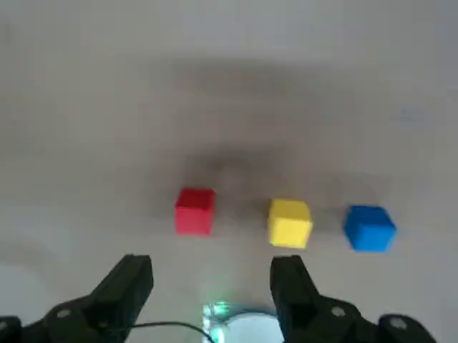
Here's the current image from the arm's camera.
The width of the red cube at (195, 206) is 5.0 cm.
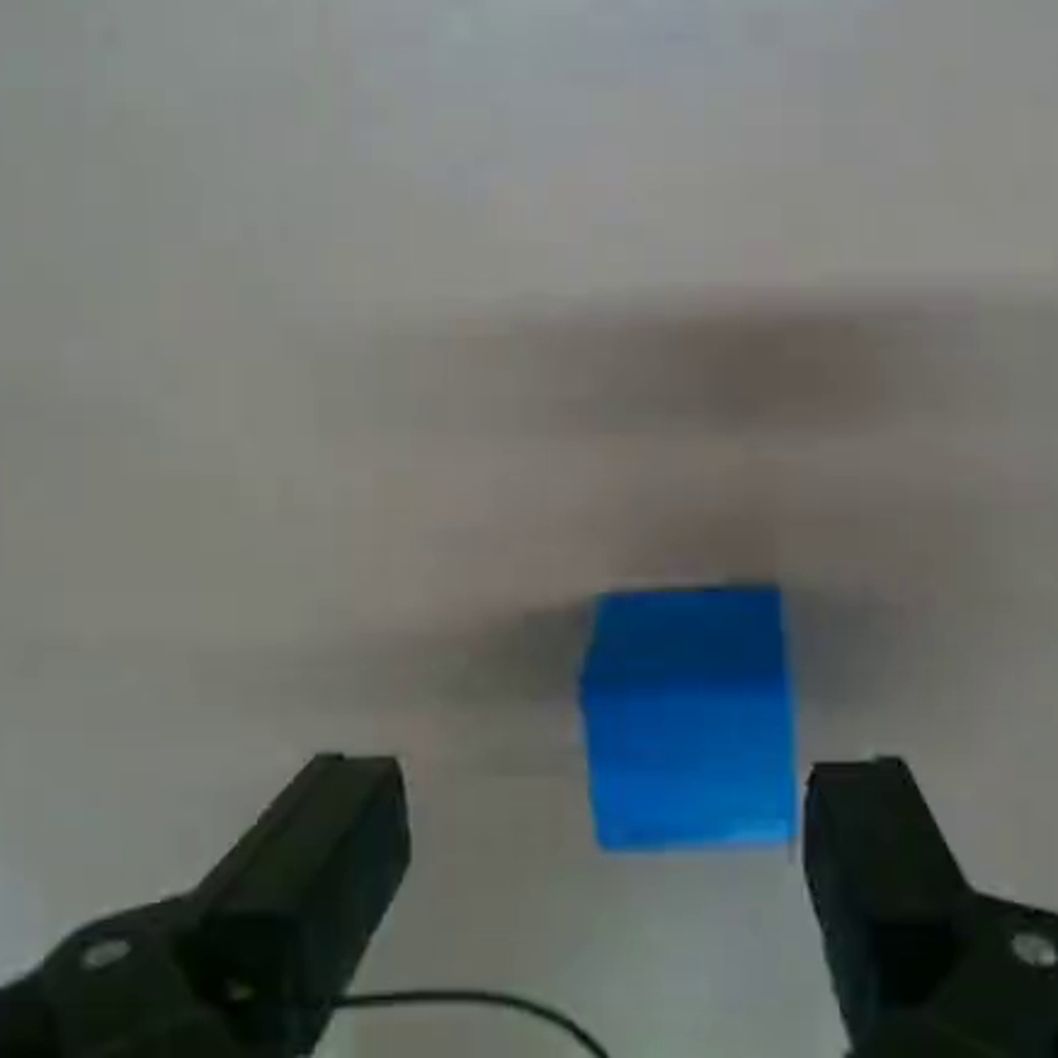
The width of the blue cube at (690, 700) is 4.8 cm.
